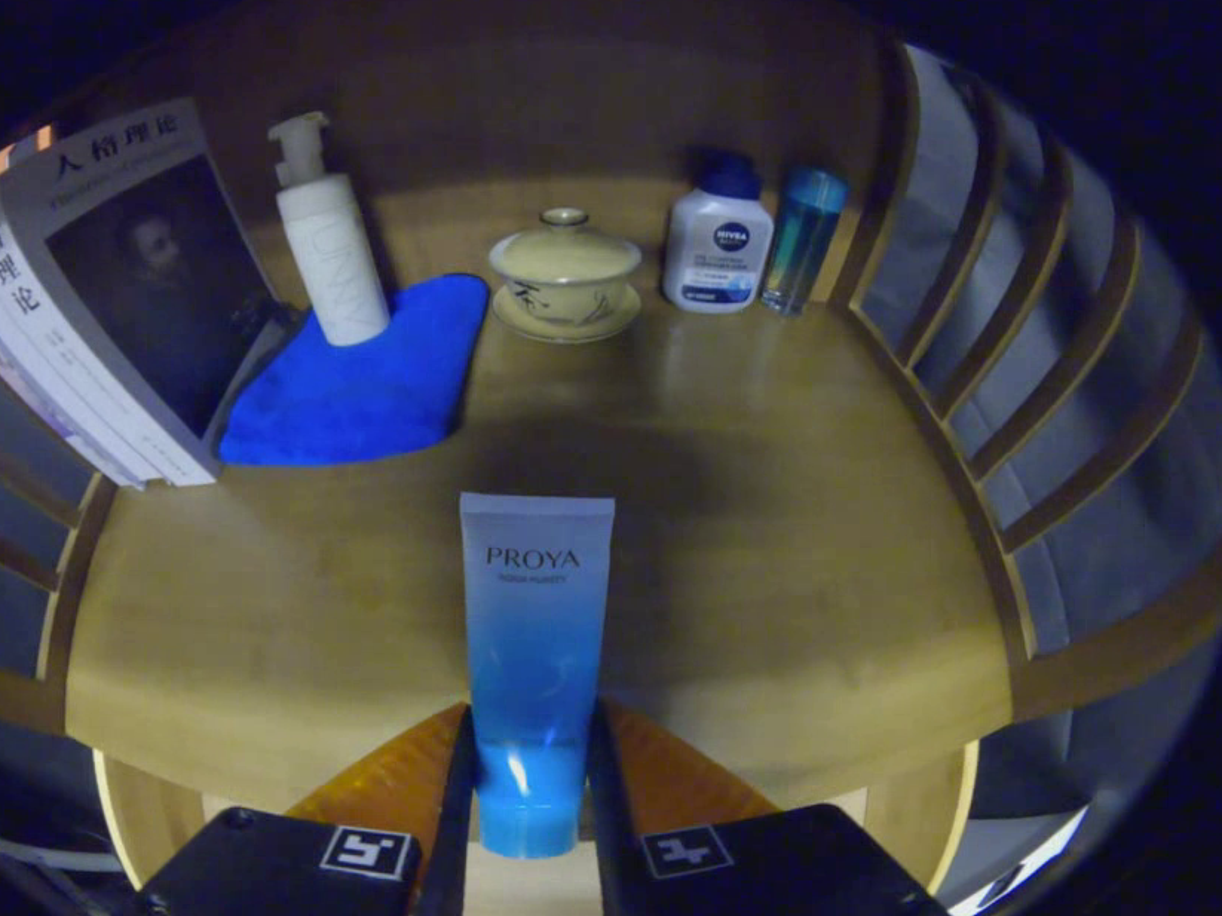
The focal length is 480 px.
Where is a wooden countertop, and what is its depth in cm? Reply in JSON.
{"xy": [765, 572], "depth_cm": 18.6}
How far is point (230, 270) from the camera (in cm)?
20.7
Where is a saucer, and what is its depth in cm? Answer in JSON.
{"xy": [567, 334], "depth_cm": 25.1}
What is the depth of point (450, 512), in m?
0.206
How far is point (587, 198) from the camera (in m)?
0.218
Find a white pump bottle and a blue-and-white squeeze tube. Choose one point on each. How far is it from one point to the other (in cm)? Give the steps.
White pump bottle: at (331, 245), depth ≈ 19.7 cm
Blue-and-white squeeze tube: at (535, 631), depth ≈ 11.3 cm
Gap in the image plane ≈ 22.8 cm
Depth gap = 19.7 − 11.3 = 8.4 cm
Straight-line distance = √(gap in the image plane² + depth gap²) = √(22.8² + 8.4²) = 24.3 cm
